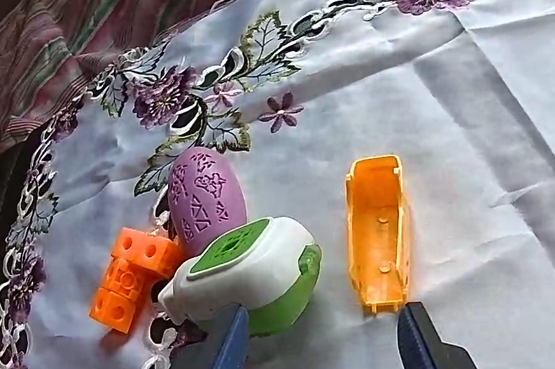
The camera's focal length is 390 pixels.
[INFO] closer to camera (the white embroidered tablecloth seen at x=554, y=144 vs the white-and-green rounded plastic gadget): The white-and-green rounded plastic gadget
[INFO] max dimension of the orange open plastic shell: 75 millimeters
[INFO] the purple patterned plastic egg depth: 201 millimeters
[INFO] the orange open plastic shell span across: 27 millimeters
